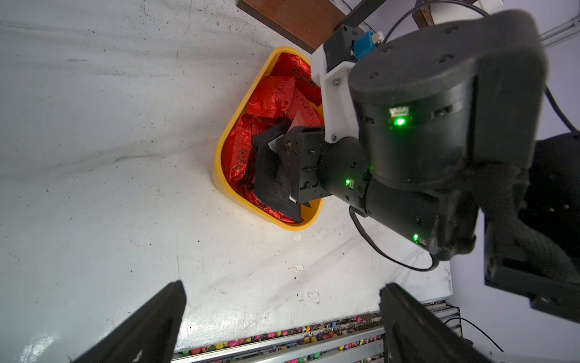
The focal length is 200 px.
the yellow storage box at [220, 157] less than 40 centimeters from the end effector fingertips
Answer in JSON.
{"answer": true}
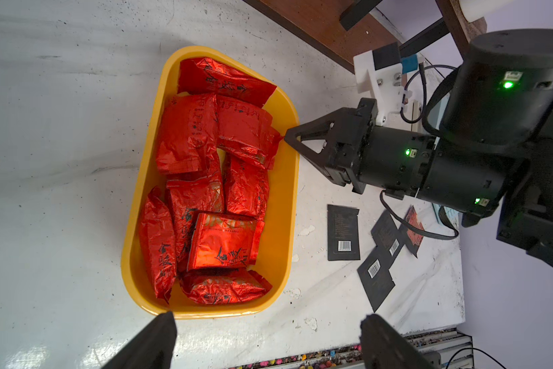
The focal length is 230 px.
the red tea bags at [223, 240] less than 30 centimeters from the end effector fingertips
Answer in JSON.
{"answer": true}
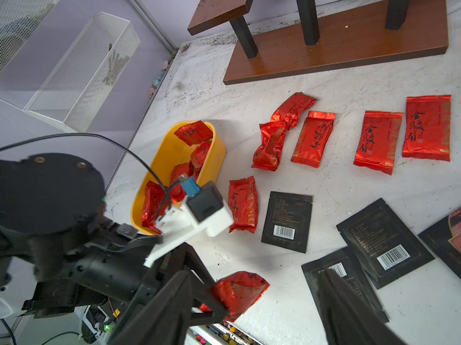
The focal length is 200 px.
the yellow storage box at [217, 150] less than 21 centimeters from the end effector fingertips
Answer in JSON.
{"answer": false}
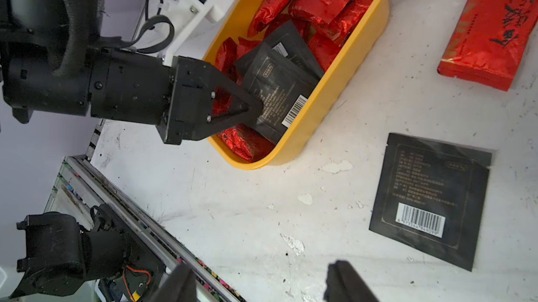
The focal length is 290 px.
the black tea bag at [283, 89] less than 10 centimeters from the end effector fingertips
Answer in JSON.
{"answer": false}
